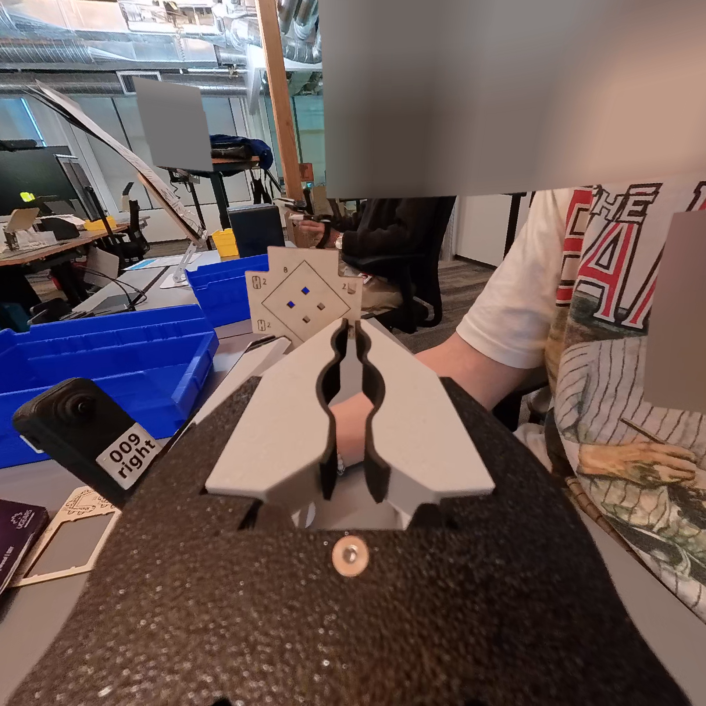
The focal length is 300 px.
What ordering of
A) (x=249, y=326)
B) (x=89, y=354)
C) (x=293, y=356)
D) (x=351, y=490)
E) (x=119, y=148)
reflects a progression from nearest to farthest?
(x=293, y=356), (x=351, y=490), (x=89, y=354), (x=249, y=326), (x=119, y=148)

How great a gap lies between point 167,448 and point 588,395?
31.3 cm

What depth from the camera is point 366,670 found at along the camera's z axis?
1.53 inches

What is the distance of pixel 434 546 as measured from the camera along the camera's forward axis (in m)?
0.051

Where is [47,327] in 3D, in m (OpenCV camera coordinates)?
(-0.473, -0.040, 0.458)

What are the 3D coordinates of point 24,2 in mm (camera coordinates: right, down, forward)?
(-3660, -3901, 3296)

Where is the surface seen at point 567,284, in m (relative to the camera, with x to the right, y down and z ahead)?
(0.188, -0.060, 0.259)

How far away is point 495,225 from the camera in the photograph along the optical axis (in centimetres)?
326.4

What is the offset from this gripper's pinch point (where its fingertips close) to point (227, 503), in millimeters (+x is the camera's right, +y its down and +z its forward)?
(-26, 46, -91)

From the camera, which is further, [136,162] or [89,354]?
[136,162]

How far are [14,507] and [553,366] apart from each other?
515mm

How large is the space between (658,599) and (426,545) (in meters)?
0.274

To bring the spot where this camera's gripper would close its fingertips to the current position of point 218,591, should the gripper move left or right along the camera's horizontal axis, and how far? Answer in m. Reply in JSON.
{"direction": "left", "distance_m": 0.021}

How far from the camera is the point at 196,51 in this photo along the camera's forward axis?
14.212ft

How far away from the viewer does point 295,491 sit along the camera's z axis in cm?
6.7

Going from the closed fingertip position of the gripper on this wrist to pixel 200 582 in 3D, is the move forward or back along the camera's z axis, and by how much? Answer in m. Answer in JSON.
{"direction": "back", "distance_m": 0.106}

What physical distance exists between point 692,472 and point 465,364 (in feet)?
0.587

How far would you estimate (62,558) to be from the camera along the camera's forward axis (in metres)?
0.252

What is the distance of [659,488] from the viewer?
0.704 feet

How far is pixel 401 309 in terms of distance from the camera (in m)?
1.222

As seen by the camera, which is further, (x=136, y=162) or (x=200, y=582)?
(x=136, y=162)

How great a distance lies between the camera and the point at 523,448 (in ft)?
0.242

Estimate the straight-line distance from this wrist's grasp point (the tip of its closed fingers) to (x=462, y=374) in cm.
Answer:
21.5

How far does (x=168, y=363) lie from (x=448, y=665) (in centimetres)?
59.3

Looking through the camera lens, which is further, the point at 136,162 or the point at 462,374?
the point at 136,162

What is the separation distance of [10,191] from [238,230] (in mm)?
6728

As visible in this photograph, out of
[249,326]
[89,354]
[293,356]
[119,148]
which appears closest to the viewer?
[293,356]
